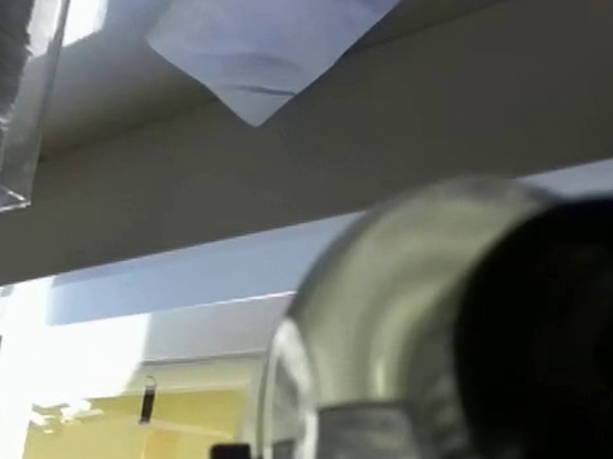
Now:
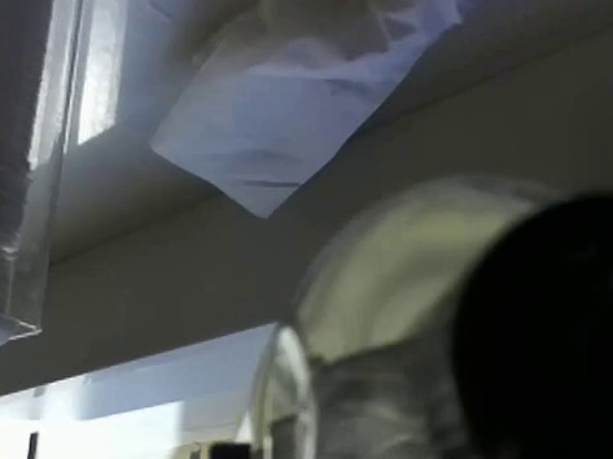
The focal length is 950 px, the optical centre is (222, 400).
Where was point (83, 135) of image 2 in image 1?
[79, 28]
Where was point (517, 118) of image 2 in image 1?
[517, 44]
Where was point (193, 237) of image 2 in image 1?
[180, 144]
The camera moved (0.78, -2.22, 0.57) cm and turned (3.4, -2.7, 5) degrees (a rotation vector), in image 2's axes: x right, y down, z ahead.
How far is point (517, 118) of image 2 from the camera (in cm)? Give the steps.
Match in image 1: (517, 44)
Lens distortion: small
Corrected for the turn = (517, 44) rotated by (-3.4, 2.7, -5) degrees = (530, 76)
Parallax in y = 76 - 118 = -42 px
Pixels from centre = 76 - 400 = -324 px
Depth = (focal length · move down - pixels from centre · move ahead) / parallax = (950 · (-2.22) - (-324) · 0.57) / (-42) = (-2109 - (-184.68)) / (-42) = -1924.32 / (-42) = 45.8 cm
